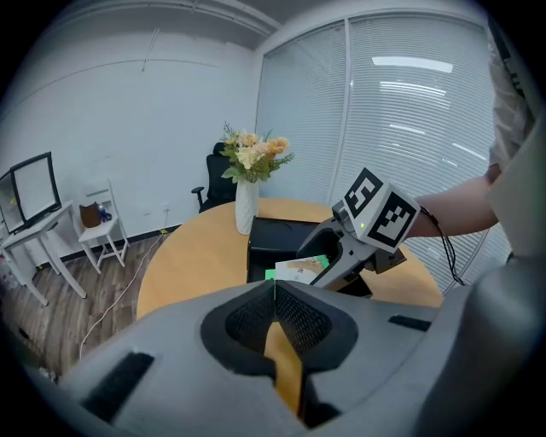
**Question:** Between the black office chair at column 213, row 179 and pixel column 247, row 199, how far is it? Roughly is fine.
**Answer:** About 55 in.

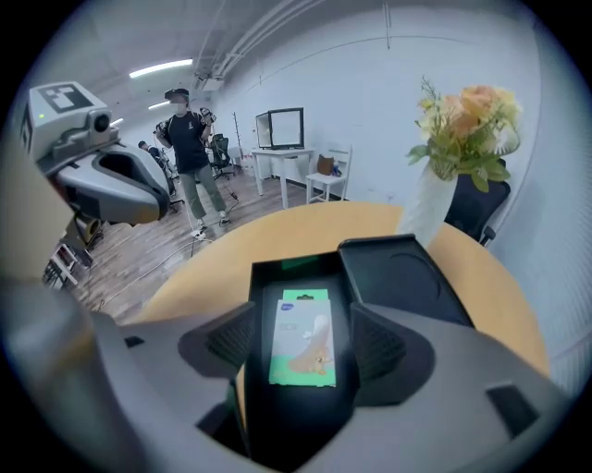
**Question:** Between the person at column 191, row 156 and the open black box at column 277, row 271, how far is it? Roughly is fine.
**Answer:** About 64 in.

